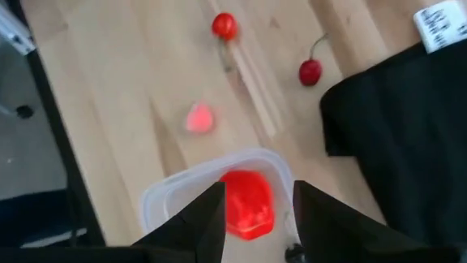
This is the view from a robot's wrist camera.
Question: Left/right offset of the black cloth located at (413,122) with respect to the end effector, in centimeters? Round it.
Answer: right by 14

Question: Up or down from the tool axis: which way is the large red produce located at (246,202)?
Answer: down

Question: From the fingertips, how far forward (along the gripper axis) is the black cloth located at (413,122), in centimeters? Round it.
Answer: 12

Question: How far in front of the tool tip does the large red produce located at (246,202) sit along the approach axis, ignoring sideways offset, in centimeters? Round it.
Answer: 9

